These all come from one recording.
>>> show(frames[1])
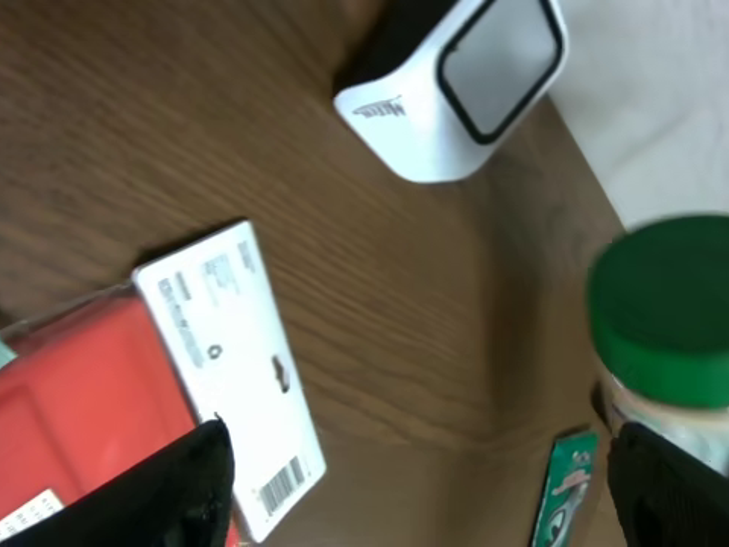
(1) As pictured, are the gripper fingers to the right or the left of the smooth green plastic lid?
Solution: left
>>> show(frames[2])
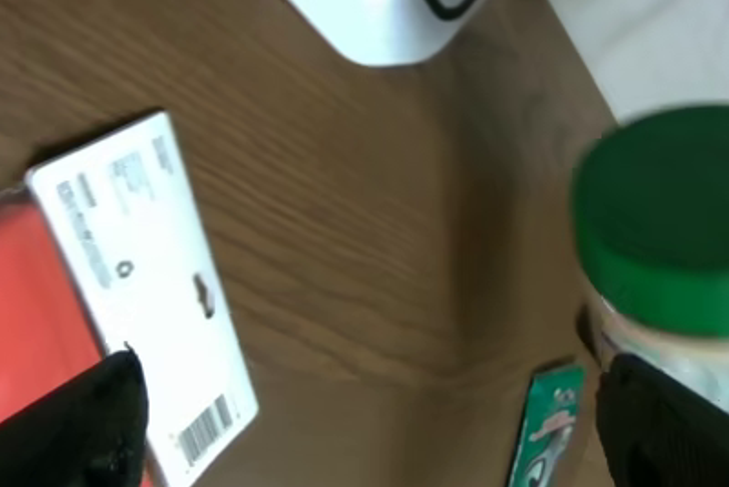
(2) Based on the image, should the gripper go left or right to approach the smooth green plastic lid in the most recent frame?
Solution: right
